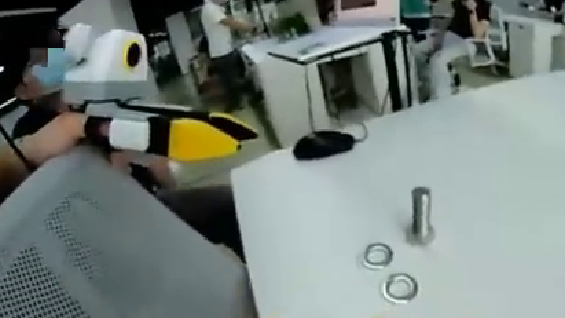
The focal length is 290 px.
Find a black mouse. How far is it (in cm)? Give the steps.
Pixel: (319, 145)
Edge pixels: (296, 145), (352, 145)
Span in pixels = 352 − 296 = 56 px
True span ≈ 10.2 cm
Distance = focal length × true span ÷ span in pixels = 290 × 10.2 ÷ 56 = 52.8 cm
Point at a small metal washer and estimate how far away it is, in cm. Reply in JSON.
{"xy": [399, 280], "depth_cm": 28.1}
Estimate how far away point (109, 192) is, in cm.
21.1
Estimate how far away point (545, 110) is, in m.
0.500
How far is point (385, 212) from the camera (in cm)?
36.7
